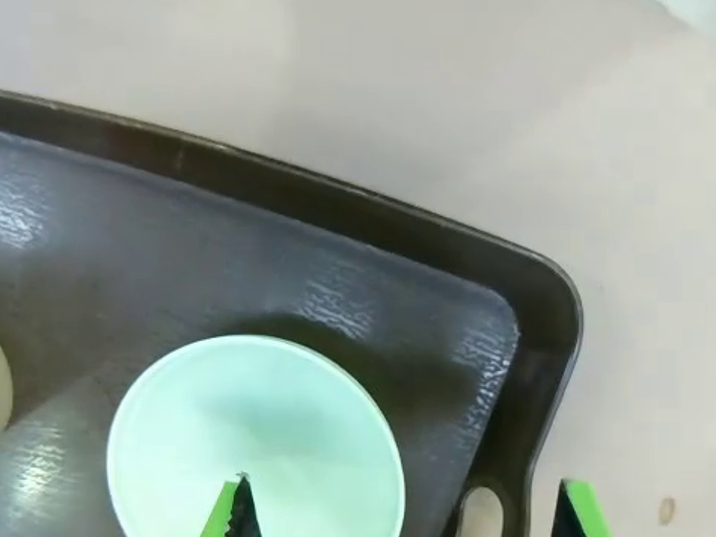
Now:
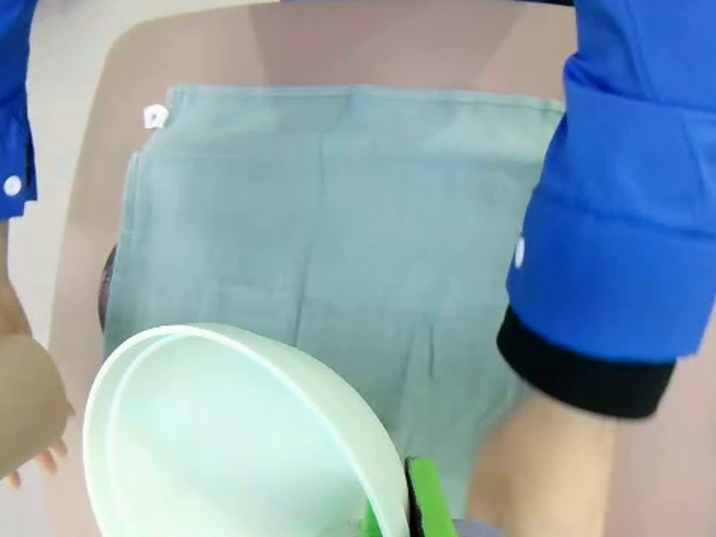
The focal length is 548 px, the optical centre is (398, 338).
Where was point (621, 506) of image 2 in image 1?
out of view
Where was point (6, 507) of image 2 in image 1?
out of view
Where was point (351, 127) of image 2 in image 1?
[187, 100]
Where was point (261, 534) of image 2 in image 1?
out of view
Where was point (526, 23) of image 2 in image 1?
out of view
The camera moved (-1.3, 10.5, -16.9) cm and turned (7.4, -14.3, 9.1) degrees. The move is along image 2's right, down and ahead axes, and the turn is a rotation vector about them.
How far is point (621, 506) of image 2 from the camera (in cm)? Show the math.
Match in image 1: out of view, so can't triangulate
Estimated depth ≈ 38.0 cm
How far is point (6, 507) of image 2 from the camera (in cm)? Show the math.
Match in image 1: out of view, so can't triangulate
Estimated depth ≈ 165.4 cm
